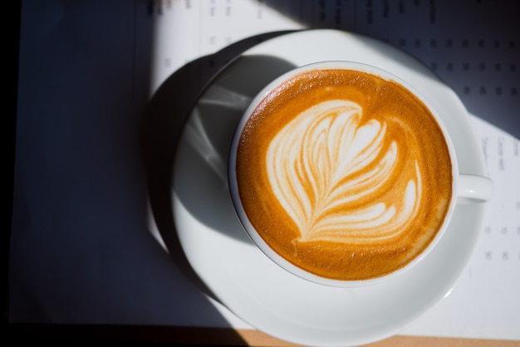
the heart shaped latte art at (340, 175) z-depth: 28 centimetres
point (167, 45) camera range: 33 centimetres
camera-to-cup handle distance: 27 centimetres
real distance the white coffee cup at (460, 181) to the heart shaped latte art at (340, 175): 5 centimetres
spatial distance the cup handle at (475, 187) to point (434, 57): 9 centimetres
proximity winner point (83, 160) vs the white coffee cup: the white coffee cup
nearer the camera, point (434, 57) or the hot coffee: the hot coffee
